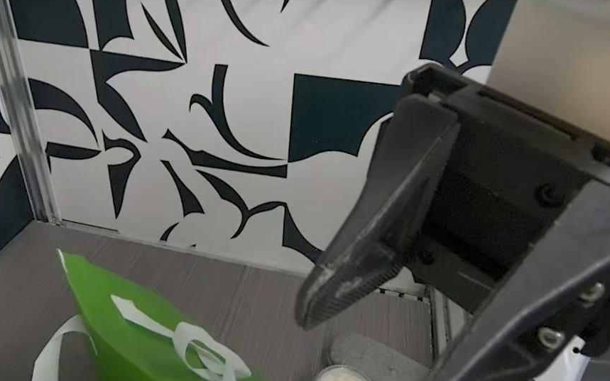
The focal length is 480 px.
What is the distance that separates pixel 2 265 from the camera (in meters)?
0.745

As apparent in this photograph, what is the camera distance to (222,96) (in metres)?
0.740

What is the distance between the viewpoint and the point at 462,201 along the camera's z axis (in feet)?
0.591

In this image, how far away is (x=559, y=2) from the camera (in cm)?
13.3

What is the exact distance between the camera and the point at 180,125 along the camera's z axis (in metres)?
0.775

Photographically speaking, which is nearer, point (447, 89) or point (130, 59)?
point (447, 89)

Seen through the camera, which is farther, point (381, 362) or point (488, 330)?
point (381, 362)

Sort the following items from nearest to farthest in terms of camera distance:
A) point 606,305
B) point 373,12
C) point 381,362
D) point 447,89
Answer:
point 606,305 → point 447,89 → point 381,362 → point 373,12

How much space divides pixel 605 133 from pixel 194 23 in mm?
620

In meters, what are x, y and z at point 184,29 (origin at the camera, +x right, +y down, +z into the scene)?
(-0.180, -0.220, 0.699)

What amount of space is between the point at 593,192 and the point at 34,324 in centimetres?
71.9

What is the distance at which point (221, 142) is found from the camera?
77.8 centimetres

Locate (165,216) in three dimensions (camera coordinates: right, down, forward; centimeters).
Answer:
(-26.5, 4.7, 87.2)

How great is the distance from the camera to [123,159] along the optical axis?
0.827 metres

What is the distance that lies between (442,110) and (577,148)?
4.1 cm

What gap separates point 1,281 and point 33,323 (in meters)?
0.125

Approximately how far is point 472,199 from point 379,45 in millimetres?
526

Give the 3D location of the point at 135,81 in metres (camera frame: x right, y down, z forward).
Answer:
(-0.276, -0.164, 0.751)

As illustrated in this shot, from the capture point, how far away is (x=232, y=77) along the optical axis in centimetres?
72.2

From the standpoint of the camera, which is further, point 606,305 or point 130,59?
point 130,59

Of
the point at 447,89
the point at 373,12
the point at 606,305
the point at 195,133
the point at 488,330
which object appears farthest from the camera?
the point at 195,133

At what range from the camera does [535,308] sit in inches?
5.22

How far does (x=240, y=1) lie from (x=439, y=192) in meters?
0.560
